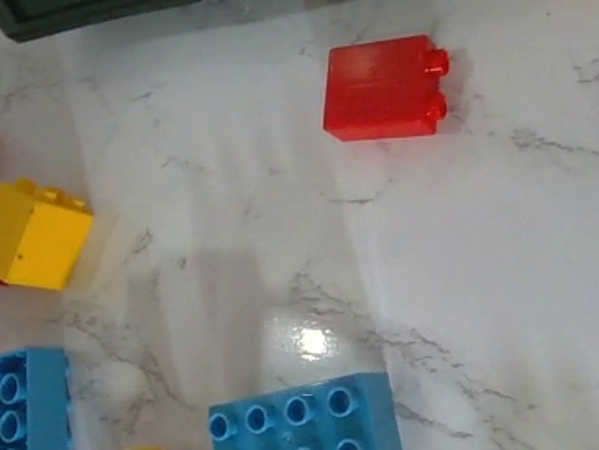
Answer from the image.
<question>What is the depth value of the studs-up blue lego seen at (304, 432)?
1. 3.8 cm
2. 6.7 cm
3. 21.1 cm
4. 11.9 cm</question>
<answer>3</answer>
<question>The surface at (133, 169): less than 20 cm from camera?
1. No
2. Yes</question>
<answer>1</answer>
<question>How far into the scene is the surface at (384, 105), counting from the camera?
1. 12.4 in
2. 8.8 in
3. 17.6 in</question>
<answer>2</answer>
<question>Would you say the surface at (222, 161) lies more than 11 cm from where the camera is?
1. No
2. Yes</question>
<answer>2</answer>
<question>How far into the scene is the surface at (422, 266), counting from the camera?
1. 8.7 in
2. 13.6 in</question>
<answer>1</answer>
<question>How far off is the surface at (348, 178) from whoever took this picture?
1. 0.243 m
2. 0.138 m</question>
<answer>1</answer>
